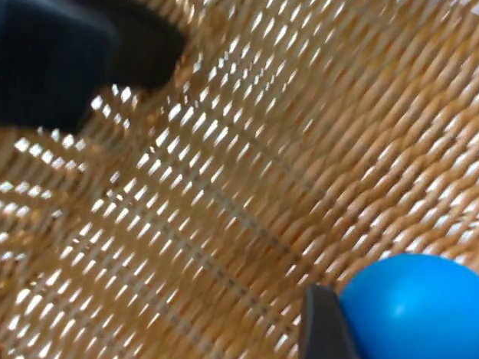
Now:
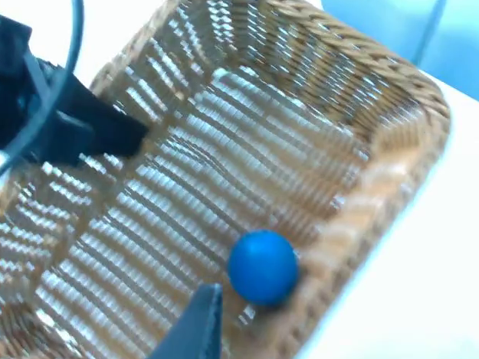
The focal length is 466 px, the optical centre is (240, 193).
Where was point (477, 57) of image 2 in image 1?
out of view
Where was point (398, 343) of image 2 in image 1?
out of view
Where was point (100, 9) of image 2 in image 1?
out of view
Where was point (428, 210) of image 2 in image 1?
out of view
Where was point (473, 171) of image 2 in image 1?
out of view
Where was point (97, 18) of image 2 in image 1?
out of view
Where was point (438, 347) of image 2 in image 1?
out of view
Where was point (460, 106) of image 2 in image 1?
out of view
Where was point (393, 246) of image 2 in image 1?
out of view
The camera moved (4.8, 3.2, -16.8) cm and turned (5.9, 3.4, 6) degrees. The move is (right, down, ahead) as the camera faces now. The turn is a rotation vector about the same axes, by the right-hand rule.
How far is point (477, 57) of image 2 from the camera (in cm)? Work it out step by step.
Same point in image 1: out of view, so can't triangulate
Depth by eye ≈ 52.4 cm
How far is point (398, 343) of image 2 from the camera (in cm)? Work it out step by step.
Same point in image 1: out of view, so can't triangulate
Depth by eye ≈ 41.8 cm
